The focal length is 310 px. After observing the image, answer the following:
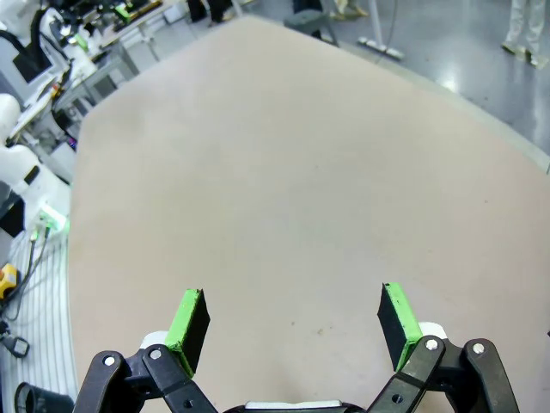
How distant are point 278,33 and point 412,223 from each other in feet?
1.93

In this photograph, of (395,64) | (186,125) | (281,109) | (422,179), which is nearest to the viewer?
(422,179)

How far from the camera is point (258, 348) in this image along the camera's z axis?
265 millimetres

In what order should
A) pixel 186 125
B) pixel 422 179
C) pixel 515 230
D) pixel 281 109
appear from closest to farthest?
pixel 515 230, pixel 422 179, pixel 281 109, pixel 186 125

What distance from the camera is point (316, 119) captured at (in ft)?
1.38

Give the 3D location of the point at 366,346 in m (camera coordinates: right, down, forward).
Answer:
(0.075, 0.109, 0.236)

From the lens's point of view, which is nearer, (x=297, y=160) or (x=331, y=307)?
(x=331, y=307)

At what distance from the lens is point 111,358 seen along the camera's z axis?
82 mm

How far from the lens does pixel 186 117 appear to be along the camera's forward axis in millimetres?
548

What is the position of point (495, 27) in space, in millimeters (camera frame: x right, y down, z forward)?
(2067, -1761, 2023)

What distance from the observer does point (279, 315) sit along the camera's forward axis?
0.28 metres

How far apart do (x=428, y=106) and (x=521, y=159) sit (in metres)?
0.14

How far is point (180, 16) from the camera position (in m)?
4.59

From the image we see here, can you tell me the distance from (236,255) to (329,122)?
0.22 meters

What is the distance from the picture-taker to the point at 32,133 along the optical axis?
1.76 metres

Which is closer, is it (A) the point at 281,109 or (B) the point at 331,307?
(B) the point at 331,307

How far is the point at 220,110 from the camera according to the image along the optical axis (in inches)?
20.41

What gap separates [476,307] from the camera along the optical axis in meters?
0.22

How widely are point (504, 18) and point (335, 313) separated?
3.58m

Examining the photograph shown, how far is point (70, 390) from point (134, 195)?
417 mm

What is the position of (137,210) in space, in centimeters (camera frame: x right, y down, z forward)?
(-20.5, -0.6, 43.6)

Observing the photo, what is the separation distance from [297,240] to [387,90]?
10.43 inches

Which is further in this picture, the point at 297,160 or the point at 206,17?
the point at 206,17
